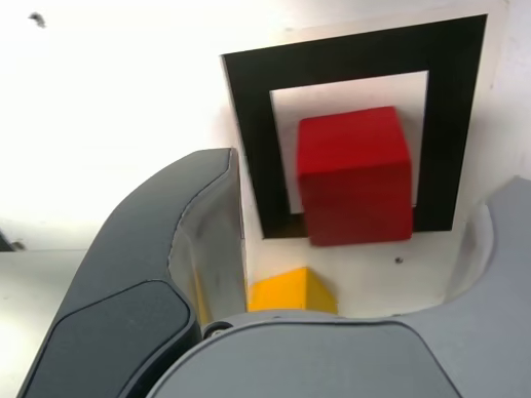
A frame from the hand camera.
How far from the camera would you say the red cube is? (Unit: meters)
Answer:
0.147m
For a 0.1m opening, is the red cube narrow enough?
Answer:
Yes
